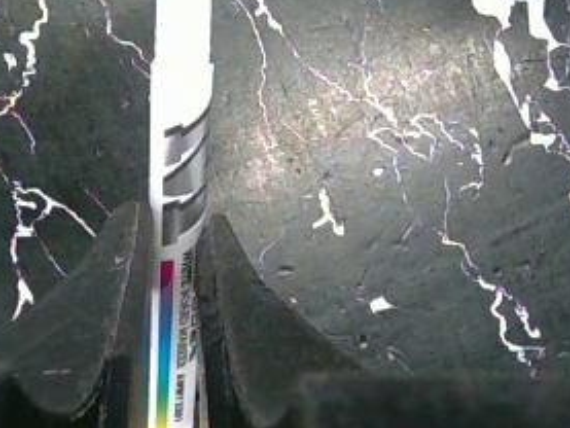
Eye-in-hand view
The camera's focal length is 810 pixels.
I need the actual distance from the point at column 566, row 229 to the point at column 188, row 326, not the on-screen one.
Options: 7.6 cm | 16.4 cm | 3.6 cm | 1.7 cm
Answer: 16.4 cm
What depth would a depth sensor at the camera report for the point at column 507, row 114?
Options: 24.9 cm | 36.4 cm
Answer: 24.9 cm
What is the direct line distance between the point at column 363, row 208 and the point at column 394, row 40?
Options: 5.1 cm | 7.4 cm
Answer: 5.1 cm
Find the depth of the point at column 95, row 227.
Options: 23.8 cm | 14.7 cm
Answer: 23.8 cm
